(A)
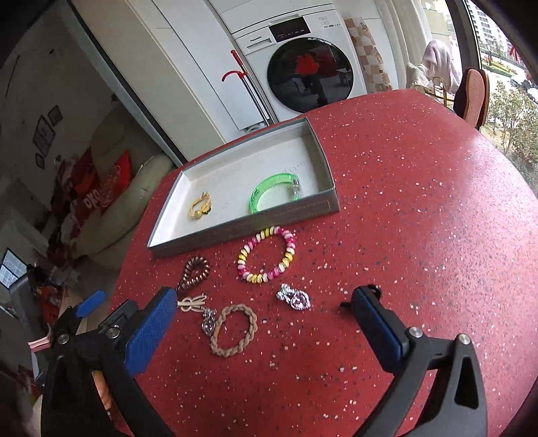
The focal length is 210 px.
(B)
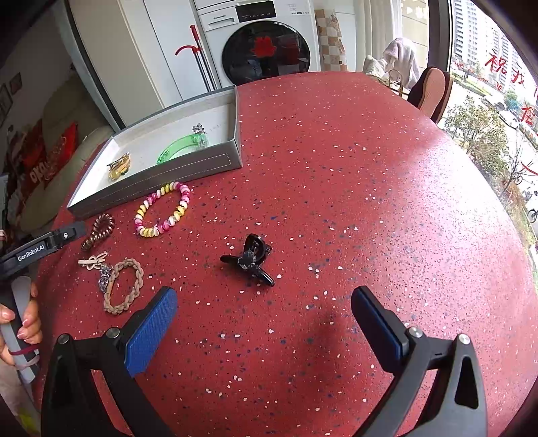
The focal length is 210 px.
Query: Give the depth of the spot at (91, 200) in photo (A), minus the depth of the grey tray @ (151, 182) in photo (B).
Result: 121.4 cm
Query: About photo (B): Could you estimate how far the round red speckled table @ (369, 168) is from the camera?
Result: about 18.5 cm
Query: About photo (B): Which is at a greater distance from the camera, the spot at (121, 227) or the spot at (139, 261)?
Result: the spot at (121, 227)
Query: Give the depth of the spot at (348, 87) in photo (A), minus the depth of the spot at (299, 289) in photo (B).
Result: 78.8 cm
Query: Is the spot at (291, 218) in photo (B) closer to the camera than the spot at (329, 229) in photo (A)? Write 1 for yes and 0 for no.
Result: 1
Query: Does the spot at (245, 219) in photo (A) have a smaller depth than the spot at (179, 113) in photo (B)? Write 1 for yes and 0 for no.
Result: 1
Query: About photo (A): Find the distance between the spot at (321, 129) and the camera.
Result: about 35.1 cm
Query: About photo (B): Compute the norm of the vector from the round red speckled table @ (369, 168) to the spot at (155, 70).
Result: about 111.8 cm
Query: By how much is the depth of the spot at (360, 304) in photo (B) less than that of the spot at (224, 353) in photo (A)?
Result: 7.9 cm
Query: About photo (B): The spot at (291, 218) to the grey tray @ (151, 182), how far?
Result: about 16.3 cm
